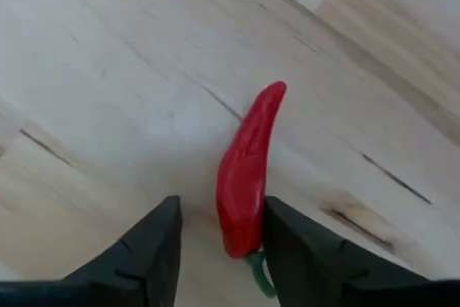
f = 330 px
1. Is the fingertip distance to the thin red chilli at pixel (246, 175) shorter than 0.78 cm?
No
